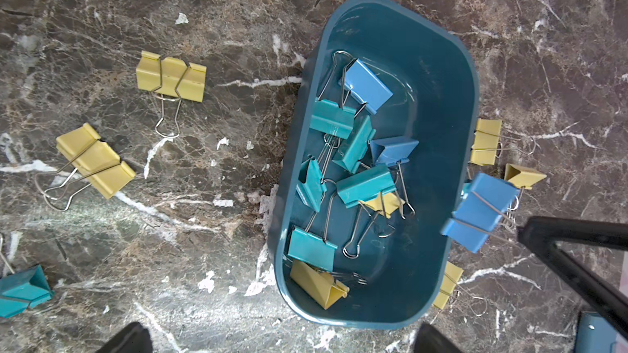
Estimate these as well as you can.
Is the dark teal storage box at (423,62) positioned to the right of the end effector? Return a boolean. true
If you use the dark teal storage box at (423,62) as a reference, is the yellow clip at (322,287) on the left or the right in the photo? left
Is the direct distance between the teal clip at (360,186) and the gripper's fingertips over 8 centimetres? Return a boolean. true
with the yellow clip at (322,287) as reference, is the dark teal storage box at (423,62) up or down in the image up
